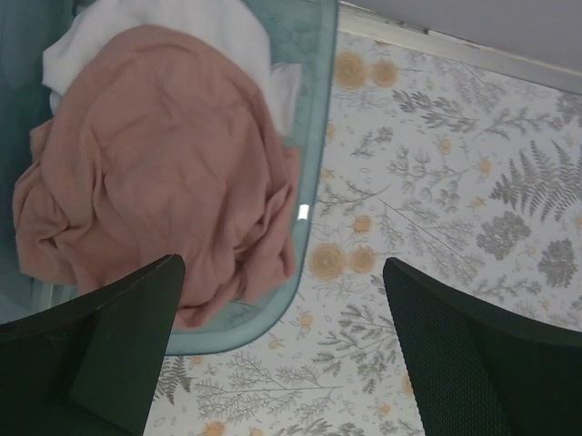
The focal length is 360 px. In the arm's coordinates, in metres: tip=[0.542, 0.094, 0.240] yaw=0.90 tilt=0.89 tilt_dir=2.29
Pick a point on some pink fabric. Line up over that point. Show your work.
Pink fabric: pixel (160, 159)
Spot straight below the gripper: (245, 243)
Error right in the picture ≈ -0.066 m
Error up in the picture ≈ 0.067 m
Picture right, in the arm's axes = (cos(yaw), sin(yaw)) = (cos(0.90), sin(0.90)) = (0.622, 0.783)
Picture up, in the arm's axes = (-sin(yaw), cos(yaw)) = (-0.783, 0.622)
Move = error right · picture right + error up · picture up = -0.066 · (0.622, 0.783) + 0.067 · (-0.783, 0.622) = (-0.094, -0.010) m
Target = tip + move = (0.542, 0.094) + (-0.094, -0.010) = (0.448, 0.084) m
Distance to move = √((-0.094)² + (-0.010)²) = 0.095 m
Lined up already (within 0.02 m)? 0.095 ≥ 0.02, so no
